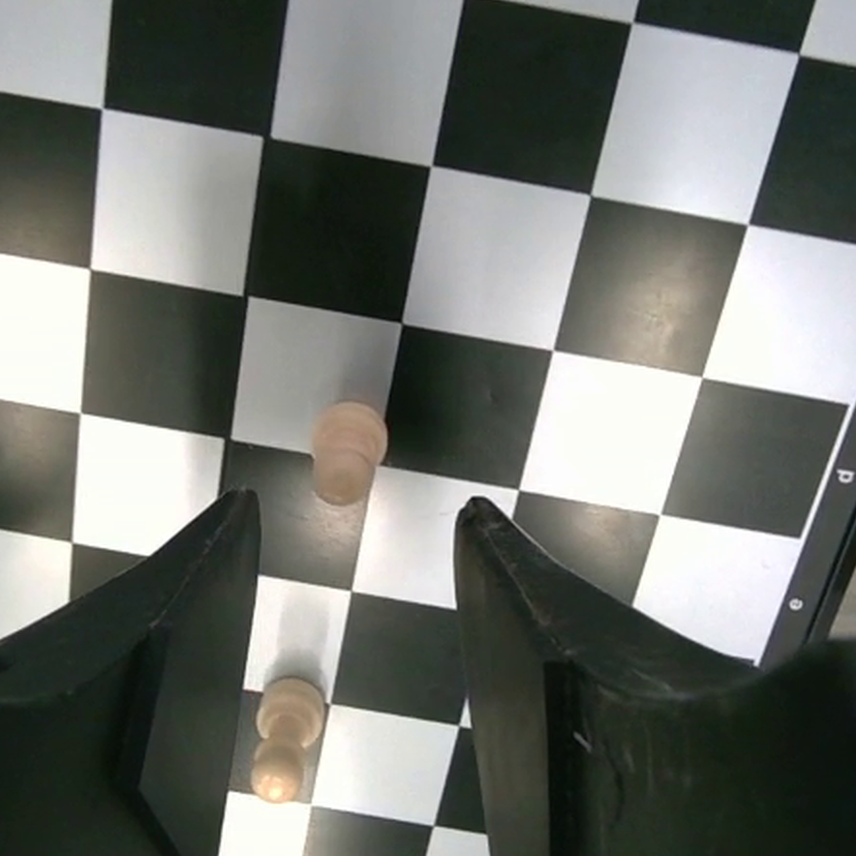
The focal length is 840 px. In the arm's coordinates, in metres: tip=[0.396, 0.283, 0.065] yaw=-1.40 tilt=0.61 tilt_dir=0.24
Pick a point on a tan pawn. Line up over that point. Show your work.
Tan pawn: pixel (351, 434)
Spot straight below the gripper: (355, 481)
Gap right in the image: about -0.001 m
Gap up in the image: about 0.007 m
Image right, in the arm's axes = (cos(yaw), sin(yaw)) = (cos(-1.40), sin(-1.40)) = (0.170, -0.985)
Image up, in the arm's axes = (-sin(yaw), cos(yaw)) = (0.985, 0.170)
Move = gap right * image right + gap up * image up = -0.001 * (0.170, -0.985) + 0.007 * (0.985, 0.170) = (0.007, 0.002) m
New position = tip + move = (0.396, 0.283) + (0.007, 0.002) = (0.403, 0.285) m
Length of the move = sqrt(0.007^2 + 0.002^2) = 0.007 m
Lined up already (within 0.02 m)? 0.007 < 0.02, so yes
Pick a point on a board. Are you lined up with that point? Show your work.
Board: pixel (539, 188)
Spot straight below the gripper: (355, 481)
Gap right in the image: about 0.036 m
Gap up in the image: about 0.055 m
Image right, in the arm's axes = (cos(yaw), sin(yaw)) = (cos(-1.40), sin(-1.40)) = (0.170, -0.985)
Image up, in the arm's axes = (-sin(yaw), cos(yaw)) = (0.985, 0.170)
Move = gap right * image right + gap up * image up = 0.036 * (0.170, -0.985) + 0.055 * (0.985, 0.170) = (0.060, -0.026) m
New position = tip + move = (0.396, 0.283) + (0.060, -0.026) = (0.456, 0.257) m
Length of the move = sqrt(0.060^2 + (-0.026)^2) = 0.065 m
Lined up (within 0.02 m)? 0.065 >= 0.02, so no
